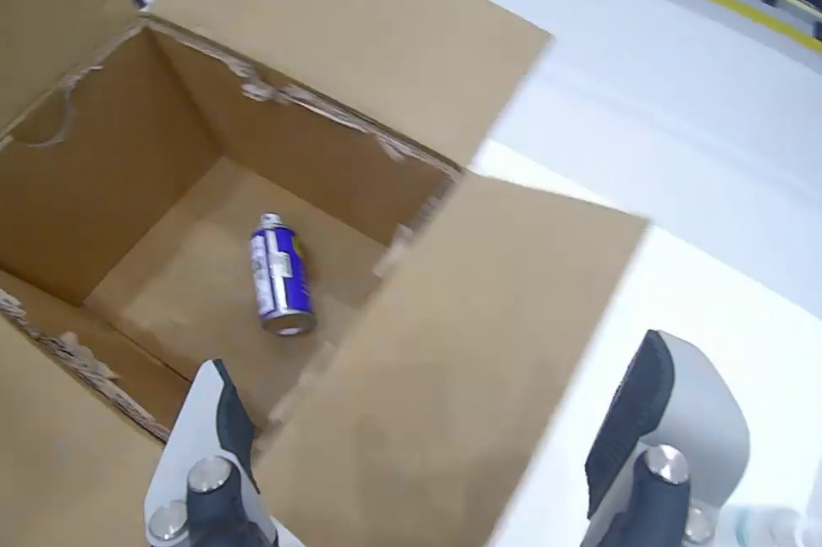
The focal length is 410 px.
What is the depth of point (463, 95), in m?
0.28
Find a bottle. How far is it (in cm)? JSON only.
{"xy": [773, 532], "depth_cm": 27.1}
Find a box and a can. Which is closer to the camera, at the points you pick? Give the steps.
Box: at (46, 151), depth ≈ 29.9 cm
Can: at (282, 279), depth ≈ 36.2 cm
Comparison: 29.9 < 36.2
Answer: box
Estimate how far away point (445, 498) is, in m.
0.18
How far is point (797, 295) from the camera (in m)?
1.17
